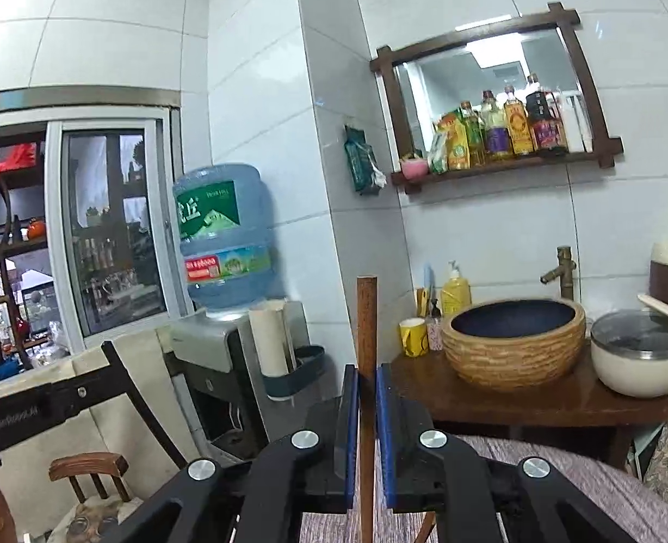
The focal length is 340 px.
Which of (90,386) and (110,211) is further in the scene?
(110,211)

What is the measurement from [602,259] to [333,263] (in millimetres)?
815

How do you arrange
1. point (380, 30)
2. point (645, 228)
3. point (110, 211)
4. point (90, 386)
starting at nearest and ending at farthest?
point (90, 386)
point (645, 228)
point (110, 211)
point (380, 30)

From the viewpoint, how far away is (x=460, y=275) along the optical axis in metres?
1.053

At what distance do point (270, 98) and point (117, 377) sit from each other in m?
0.965

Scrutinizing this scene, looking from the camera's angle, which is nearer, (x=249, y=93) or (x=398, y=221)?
(x=249, y=93)

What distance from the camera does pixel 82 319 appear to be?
77.6 cm

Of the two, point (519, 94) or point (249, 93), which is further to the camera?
point (249, 93)

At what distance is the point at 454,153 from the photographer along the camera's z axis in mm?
934

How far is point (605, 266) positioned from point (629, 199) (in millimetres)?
228

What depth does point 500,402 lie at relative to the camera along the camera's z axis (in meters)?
0.631

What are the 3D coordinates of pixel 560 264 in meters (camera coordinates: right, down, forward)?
(0.636, -0.027, 0.791)

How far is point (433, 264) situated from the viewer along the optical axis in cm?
113.0

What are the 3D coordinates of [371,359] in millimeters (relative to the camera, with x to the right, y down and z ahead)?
(13, 31, 114)

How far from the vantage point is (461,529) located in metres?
0.043

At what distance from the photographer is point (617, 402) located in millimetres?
460

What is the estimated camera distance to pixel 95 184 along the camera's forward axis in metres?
0.854

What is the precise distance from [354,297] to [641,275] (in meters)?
0.896

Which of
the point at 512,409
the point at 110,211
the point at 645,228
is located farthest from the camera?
the point at 110,211

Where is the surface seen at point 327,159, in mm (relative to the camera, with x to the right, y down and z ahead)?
(-22, -300, 863)

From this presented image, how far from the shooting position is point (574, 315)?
67.3 cm

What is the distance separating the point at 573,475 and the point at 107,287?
123.9 cm

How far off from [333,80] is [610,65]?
896mm
